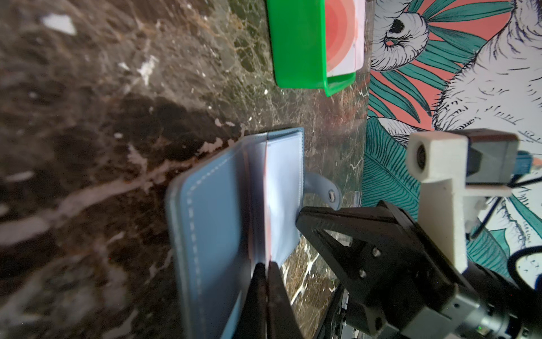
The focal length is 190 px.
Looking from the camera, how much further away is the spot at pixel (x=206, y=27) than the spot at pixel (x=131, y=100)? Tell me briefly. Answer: Depth difference is 2.3 cm.
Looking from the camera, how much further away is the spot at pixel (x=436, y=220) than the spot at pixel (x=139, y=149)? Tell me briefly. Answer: Depth difference is 6.5 cm.
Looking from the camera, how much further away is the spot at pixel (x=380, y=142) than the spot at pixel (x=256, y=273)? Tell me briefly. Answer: Depth difference is 51.7 cm.
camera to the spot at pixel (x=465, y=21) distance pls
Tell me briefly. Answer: Around 48.5 cm.
